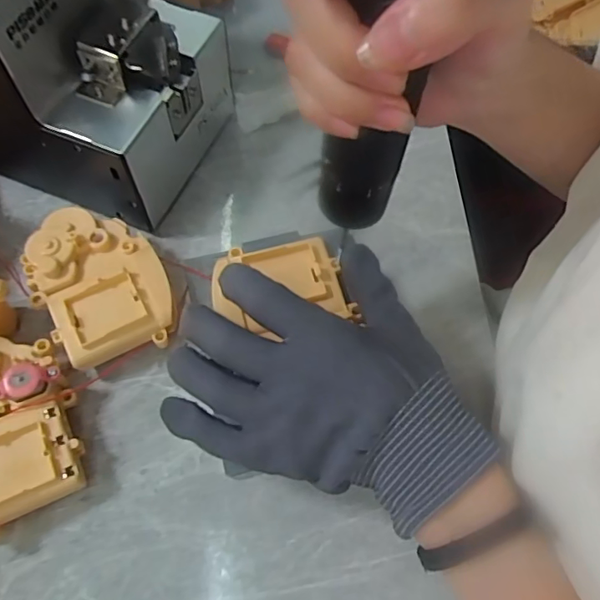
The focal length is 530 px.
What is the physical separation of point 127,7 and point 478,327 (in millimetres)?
296

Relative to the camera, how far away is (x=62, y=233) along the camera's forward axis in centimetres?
32.1

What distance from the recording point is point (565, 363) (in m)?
0.202

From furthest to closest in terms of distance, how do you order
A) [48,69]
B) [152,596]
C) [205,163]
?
1. [205,163]
2. [48,69]
3. [152,596]

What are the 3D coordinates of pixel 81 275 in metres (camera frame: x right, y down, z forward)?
(-0.133, -0.015, 0.322)

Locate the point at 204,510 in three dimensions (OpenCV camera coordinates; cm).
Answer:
(-5.3, 11.6, 29.1)

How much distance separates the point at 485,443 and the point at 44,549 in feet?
0.766

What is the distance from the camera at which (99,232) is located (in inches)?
12.90

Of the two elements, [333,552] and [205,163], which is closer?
[333,552]

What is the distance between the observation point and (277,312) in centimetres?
23.9

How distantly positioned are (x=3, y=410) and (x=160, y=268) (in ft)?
0.376

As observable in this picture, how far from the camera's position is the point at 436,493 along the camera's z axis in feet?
0.725

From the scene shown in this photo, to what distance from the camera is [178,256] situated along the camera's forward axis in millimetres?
361

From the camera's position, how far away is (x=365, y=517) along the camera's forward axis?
11.38 inches

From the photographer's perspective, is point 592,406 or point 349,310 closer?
point 592,406

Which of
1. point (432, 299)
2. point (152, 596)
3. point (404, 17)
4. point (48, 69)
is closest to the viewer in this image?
point (404, 17)

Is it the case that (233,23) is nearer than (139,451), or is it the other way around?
(139,451)

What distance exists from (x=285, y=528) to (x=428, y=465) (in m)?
0.103

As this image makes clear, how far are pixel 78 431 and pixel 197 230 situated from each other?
0.150m

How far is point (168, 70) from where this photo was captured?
12.62 inches

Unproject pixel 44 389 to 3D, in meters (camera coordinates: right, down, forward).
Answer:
(-0.139, 0.049, 0.289)

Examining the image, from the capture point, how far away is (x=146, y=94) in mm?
312

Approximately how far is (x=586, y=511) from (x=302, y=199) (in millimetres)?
261
